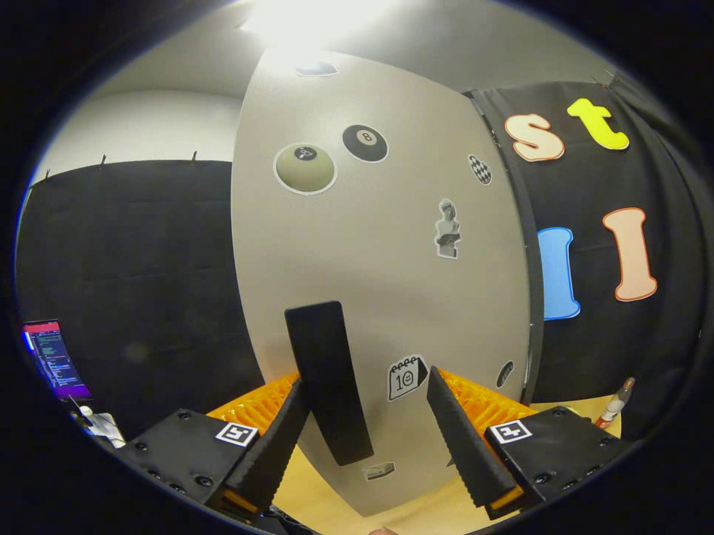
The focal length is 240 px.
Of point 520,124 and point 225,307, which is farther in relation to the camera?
point 225,307

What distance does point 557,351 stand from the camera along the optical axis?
0.466 m

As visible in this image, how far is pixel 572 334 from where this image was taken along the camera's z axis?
440mm

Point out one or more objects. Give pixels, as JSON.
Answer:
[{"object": "pale grey cabinet door", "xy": [375, 245]}, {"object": "slim bottle", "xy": [616, 405]}, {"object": "lit screen", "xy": [51, 360]}]

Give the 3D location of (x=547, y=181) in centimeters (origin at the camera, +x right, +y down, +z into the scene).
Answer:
(50.8, -27.8, 47.0)

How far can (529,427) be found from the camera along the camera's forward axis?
5.4 cm

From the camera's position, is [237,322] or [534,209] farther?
[237,322]

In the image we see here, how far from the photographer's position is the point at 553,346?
47.6 cm

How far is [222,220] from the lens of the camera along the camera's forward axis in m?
0.936

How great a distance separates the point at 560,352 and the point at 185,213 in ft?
4.649

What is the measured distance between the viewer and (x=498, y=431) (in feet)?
0.190

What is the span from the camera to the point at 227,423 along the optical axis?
0.223 ft

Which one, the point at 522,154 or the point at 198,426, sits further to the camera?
the point at 522,154

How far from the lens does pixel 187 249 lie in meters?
0.802

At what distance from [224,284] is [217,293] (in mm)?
50

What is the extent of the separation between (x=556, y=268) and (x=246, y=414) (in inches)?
27.52

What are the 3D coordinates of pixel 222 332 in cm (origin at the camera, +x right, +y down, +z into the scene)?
(-55.2, 29.3, 84.9)

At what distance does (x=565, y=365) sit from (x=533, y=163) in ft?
2.180
